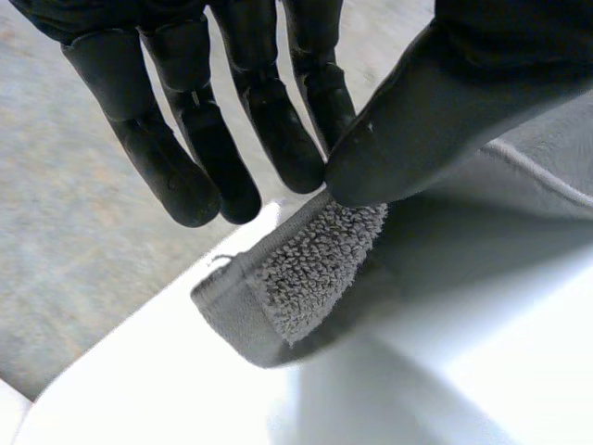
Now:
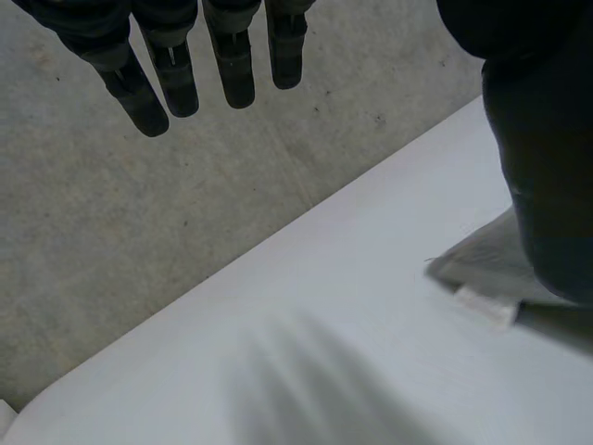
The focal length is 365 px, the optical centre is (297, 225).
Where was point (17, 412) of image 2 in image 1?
[32, 401]
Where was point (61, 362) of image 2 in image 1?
[70, 349]
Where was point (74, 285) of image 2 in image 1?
[74, 270]
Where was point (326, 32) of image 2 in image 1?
out of view
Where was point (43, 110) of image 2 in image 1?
[16, 89]
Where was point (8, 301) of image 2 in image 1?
[8, 292]
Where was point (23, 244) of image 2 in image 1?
[15, 232]
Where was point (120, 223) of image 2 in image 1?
[114, 203]
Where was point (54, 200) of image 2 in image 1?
[41, 185]
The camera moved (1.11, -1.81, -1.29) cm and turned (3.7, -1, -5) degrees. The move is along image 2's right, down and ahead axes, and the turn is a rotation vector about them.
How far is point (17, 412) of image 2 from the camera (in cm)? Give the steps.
In image 1: (32, 401)
Lens distortion: small
Without the rotation = (32, 401) rotated by (-3.7, 1, 5) degrees = (18, 404)
Shift in y = 404 - 412 = -8 px, too small to triangulate
Estimated depth ≈ 53.6 cm
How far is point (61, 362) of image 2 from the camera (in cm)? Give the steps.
In image 1: (70, 349)
Lens distortion: small
Without the rotation = (70, 349) rotated by (-3.7, 1, 5) degrees = (63, 354)
Shift in y = 354 - 362 = -8 px, too small to triangulate
Estimated depth ≈ 56.0 cm
